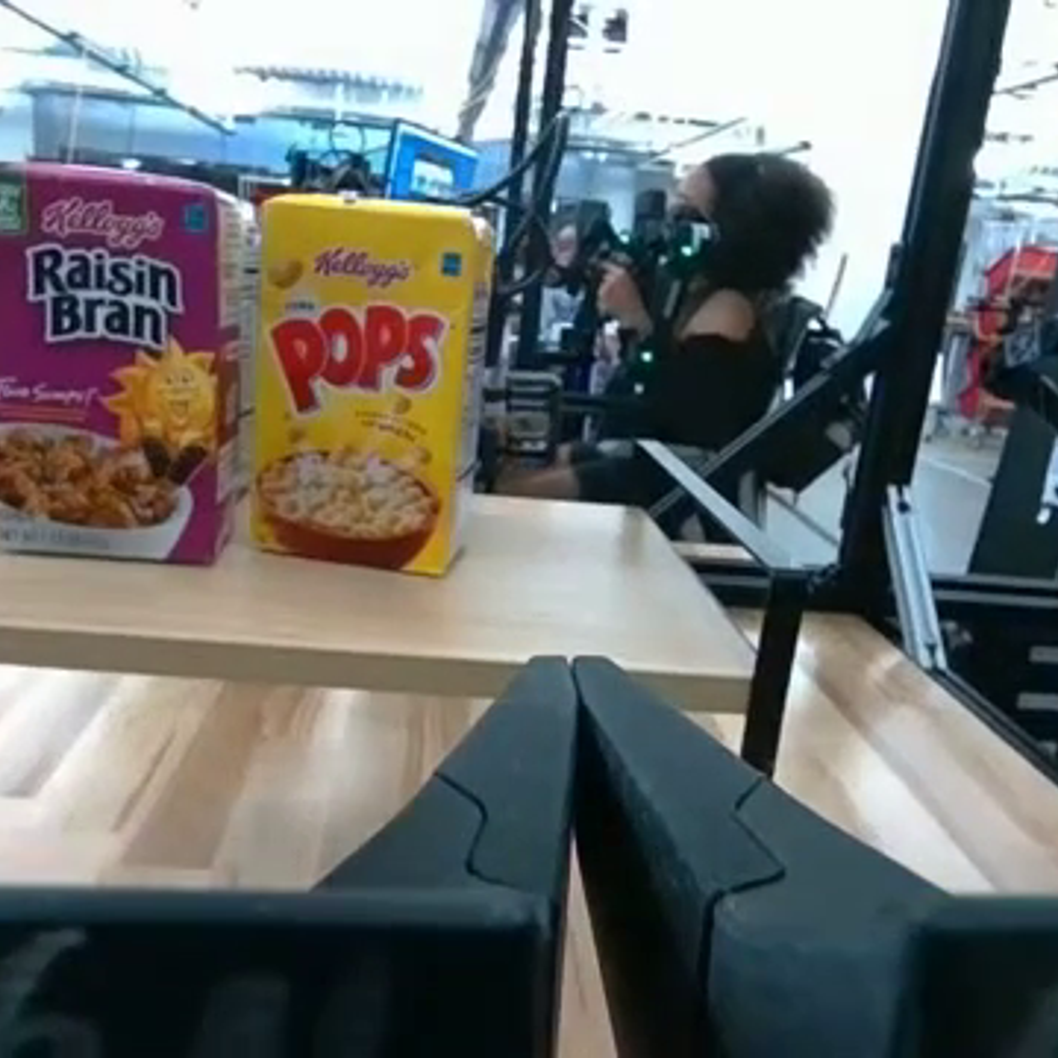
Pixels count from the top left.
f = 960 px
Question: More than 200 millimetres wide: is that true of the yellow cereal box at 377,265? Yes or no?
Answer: No.

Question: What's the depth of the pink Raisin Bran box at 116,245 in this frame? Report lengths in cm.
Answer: Depth: 29.5 centimetres.

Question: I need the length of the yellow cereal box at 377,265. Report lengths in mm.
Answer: Roughly 122 millimetres at its longest.

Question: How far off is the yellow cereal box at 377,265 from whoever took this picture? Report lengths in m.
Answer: Roughly 0.311 metres from the viewpoint.

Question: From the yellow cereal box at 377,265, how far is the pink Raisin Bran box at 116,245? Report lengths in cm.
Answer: I get 8.1 centimetres.

